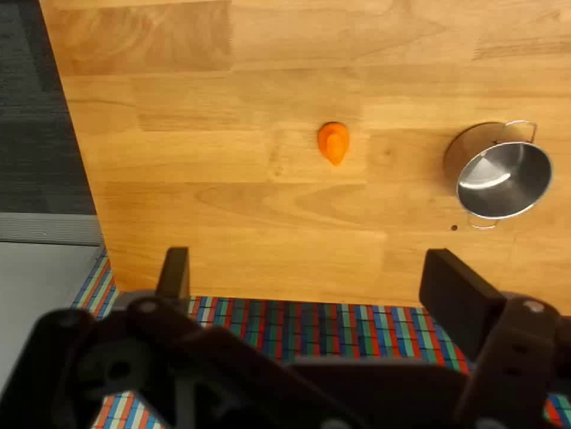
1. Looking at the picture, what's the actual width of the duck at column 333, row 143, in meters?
About 0.039 m across.
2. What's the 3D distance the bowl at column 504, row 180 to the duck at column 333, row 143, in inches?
They're about 8.6 in apart.
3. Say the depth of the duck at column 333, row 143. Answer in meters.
Looks like 0.523 m.
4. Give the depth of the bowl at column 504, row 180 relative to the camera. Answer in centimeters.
It's about 53.8 cm away.
